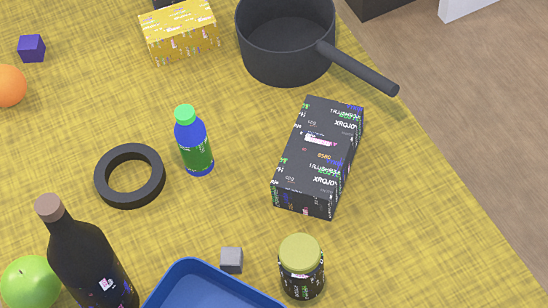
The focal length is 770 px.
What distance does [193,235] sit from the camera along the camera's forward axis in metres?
1.179

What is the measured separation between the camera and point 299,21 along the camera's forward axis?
1397 millimetres

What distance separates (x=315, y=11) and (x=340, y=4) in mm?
1353

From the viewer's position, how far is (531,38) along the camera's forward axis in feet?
8.317

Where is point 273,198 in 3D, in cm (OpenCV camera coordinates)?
(-0.1, 6.8, 117.5)

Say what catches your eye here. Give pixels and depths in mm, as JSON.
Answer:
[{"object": "jar", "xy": [301, 266], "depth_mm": 1024}, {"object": "bottle", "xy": [87, 266], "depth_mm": 949}, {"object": "block", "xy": [31, 49], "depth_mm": 1368}]

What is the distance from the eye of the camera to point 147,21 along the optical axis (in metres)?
1.344

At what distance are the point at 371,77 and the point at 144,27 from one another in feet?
1.380

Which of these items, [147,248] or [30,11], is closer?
[147,248]

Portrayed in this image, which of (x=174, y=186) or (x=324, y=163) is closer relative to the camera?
(x=324, y=163)

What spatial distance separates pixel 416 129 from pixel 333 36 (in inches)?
8.24

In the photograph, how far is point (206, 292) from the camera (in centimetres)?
112.4

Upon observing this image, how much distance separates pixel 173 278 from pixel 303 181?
235 mm

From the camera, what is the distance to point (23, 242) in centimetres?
119.6

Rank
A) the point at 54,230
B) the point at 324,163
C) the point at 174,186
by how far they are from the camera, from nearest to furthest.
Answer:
the point at 54,230 < the point at 324,163 < the point at 174,186

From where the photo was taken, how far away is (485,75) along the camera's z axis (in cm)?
246.7

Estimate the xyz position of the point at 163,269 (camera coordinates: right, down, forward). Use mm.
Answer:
(-164, 173, 1152)

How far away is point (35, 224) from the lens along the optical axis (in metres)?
1.212
